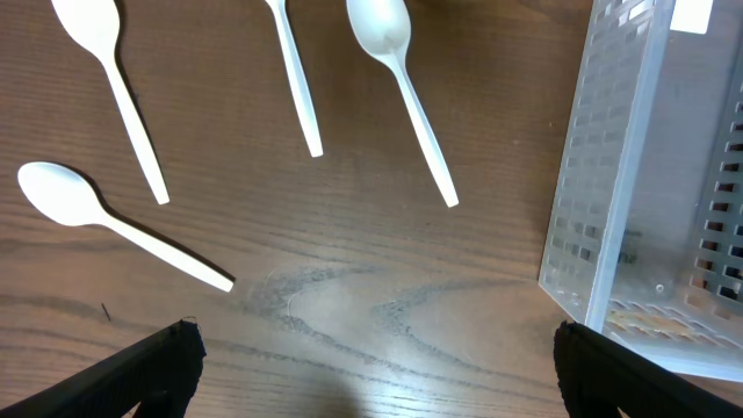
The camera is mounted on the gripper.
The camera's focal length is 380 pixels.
<question>To end up at the white container located at x=641, y=273, should the white plastic spoon located at x=58, y=189 be nudged left or right?
A) right B) left</question>
<answer>A</answer>
<question>In the image, is the white plastic spoon located at x=58, y=189 up or down from the white container located at x=641, y=273?
A) down B) up</question>
<answer>B</answer>
